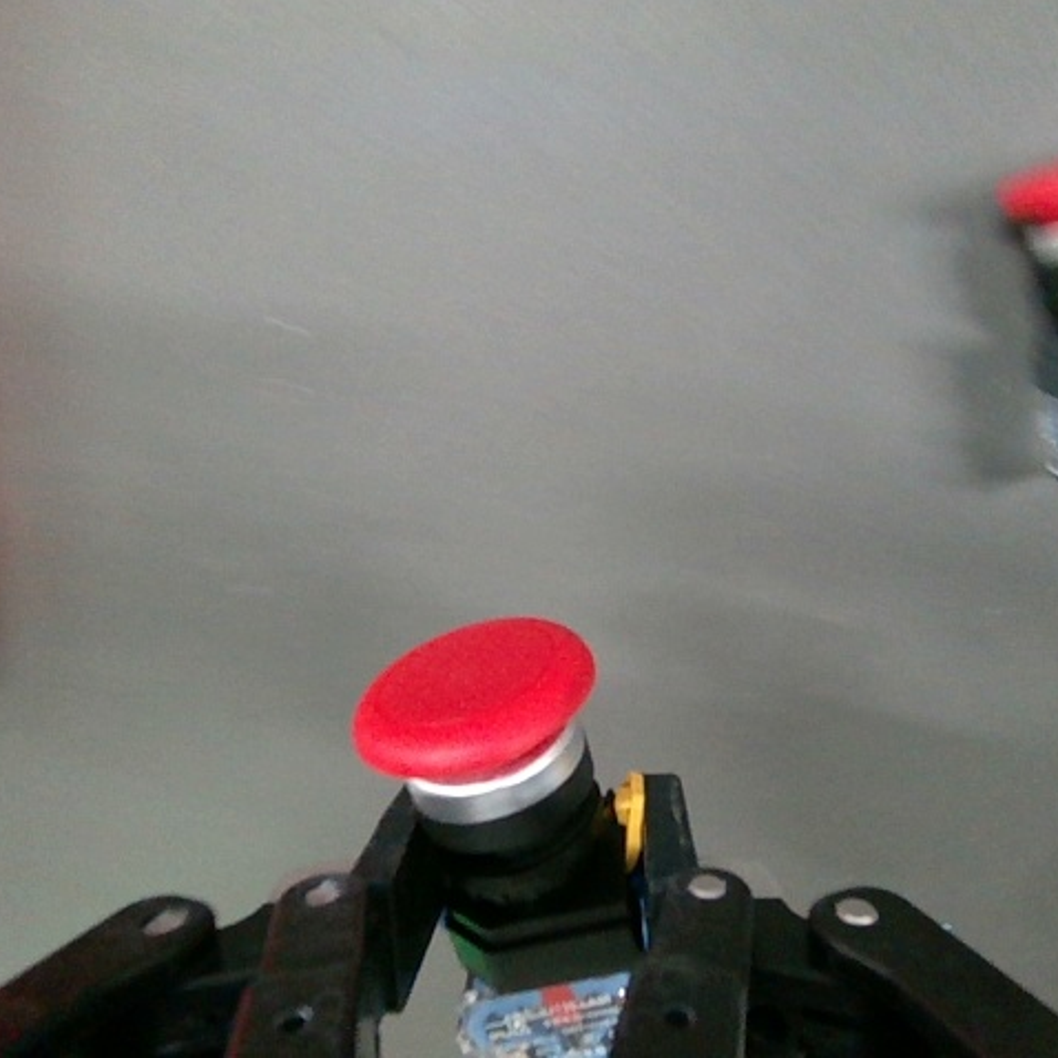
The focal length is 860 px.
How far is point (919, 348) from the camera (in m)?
0.221
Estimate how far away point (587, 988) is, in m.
0.136
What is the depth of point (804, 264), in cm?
21.8
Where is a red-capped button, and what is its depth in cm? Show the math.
Location: (485, 693)
Edge pixels: (354, 742), (591, 663)
Apparent span = sqrt((591 - 354)**2 + (742 - 663)**2) = 250 px
Physical span ~ 3.8 cm
Distance = focal length * physical span / apparent span = 860 * 3.8 / 250 = 13.1 cm
